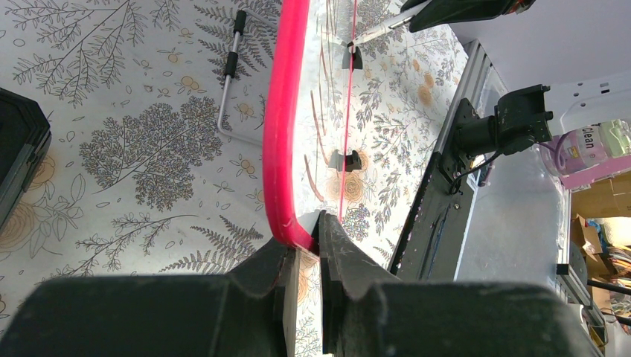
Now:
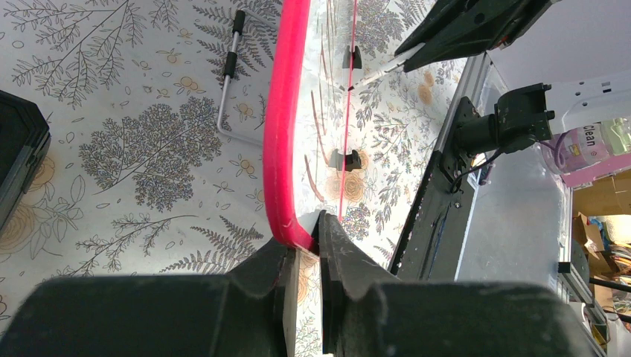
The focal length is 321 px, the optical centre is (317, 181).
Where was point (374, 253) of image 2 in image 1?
[374, 253]
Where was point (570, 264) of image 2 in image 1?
[568, 266]
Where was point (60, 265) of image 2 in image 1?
[60, 264]
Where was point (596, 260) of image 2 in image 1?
[594, 262]
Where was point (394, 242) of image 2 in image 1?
[393, 243]
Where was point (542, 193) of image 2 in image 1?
[541, 194]
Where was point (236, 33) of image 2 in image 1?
[237, 33]
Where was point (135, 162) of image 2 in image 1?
[135, 161]
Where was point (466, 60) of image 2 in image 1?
[466, 62]
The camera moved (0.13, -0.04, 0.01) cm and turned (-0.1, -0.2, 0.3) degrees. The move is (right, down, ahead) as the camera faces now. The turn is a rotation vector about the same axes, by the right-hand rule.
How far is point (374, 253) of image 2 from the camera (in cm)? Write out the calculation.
In image 1: (374, 253)
Lens distortion: small
Corrected for the turn = (374, 253) rotated by (0.1, 0.2, -0.3) degrees = (376, 252)
Parallax in x = 376 - 374 = 2 px, too small to triangulate
Estimated depth ≈ 41.2 cm
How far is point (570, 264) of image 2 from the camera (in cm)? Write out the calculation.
In image 1: (568, 266)
Lens distortion: small
Corrected for the turn = (568, 266) rotated by (0.1, 0.2, -0.3) degrees = (570, 264)
Parallax in x = 570 - 570 = 0 px, too small to triangulate
Estimated depth ≈ 76.6 cm
